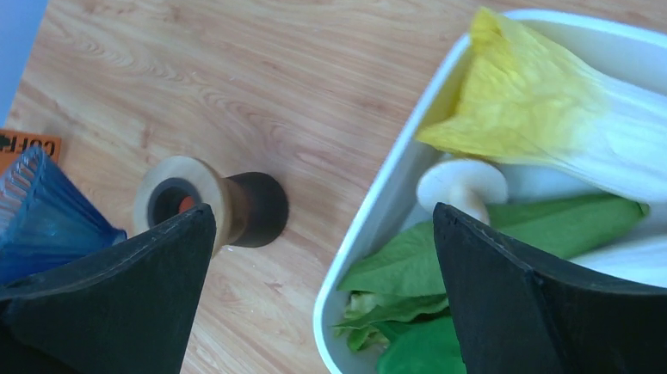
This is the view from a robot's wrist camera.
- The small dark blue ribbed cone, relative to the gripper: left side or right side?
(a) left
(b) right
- a
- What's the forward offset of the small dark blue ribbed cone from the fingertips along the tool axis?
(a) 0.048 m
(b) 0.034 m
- b
